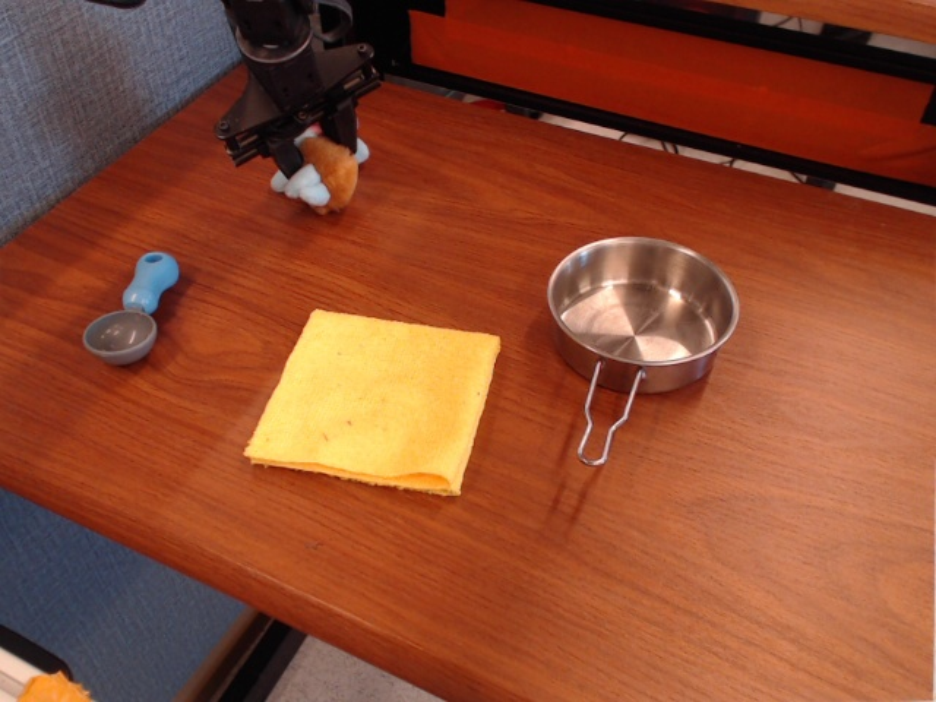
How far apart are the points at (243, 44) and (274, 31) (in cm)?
2.3
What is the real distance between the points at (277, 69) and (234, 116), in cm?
4.5
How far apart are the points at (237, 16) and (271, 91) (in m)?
0.052
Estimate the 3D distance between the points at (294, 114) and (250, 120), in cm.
3.2
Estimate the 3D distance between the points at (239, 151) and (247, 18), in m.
0.089
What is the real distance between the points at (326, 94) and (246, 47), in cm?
7.2
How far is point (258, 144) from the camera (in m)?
0.518
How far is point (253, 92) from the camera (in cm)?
50.8
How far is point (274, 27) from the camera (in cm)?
44.8
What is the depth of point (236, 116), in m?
0.502
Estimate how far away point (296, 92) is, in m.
0.495
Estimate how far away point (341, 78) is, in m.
0.510
